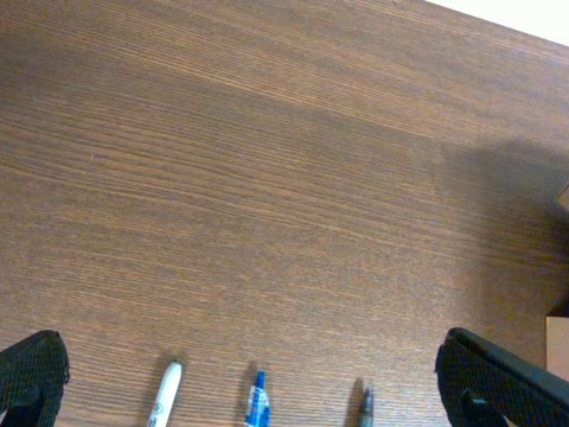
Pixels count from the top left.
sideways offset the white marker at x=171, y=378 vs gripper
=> left by 0.056 m
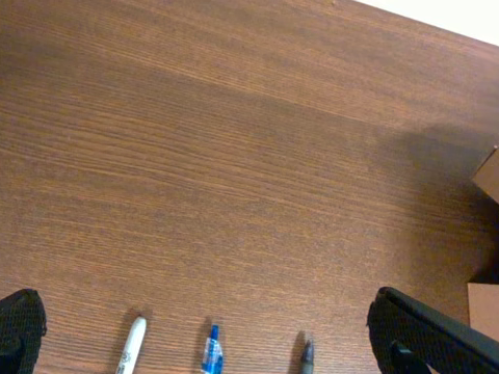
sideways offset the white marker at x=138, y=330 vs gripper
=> left by 0.054 m
